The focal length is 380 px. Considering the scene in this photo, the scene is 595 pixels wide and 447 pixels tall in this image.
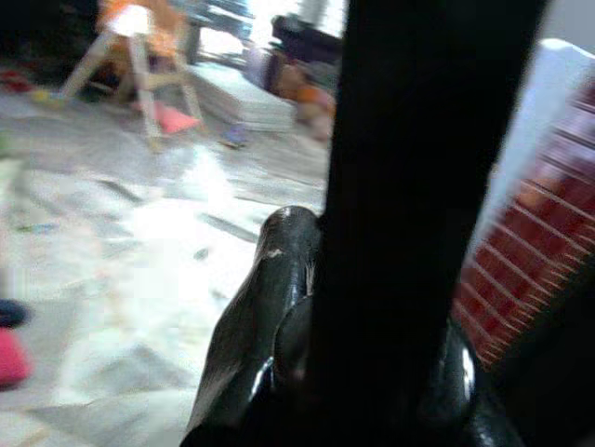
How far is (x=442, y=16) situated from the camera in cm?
4.7

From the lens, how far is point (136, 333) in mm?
1035

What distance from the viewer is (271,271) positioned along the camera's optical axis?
2.87 inches

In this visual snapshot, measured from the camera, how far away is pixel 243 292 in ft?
0.24

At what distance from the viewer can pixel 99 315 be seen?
3.427 ft

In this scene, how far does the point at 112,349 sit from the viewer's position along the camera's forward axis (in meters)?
0.97

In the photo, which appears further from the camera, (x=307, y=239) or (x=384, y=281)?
(x=307, y=239)

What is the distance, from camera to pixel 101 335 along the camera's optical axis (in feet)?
3.27

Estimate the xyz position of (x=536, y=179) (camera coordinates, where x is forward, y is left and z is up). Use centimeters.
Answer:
(71.7, -45.2, 8.0)

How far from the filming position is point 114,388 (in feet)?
2.94

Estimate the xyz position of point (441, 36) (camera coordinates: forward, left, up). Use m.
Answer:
(0.047, -0.018, 0.023)

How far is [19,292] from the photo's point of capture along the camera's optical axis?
1.02m

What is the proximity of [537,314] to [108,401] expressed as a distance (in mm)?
929

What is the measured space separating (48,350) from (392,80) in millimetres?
1117

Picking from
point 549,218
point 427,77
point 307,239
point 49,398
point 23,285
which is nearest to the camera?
point 427,77

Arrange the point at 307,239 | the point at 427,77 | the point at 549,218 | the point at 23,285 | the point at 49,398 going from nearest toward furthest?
the point at 427,77 → the point at 307,239 → the point at 549,218 → the point at 49,398 → the point at 23,285

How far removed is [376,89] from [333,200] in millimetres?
16

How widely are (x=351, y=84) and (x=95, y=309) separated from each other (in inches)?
46.86

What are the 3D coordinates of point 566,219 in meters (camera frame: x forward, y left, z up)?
(0.651, -0.462, 0.003)

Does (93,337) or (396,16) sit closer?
(396,16)

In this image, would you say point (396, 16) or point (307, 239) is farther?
point (307, 239)

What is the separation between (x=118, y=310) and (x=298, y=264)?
1.16 metres

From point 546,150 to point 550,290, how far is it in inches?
10.41
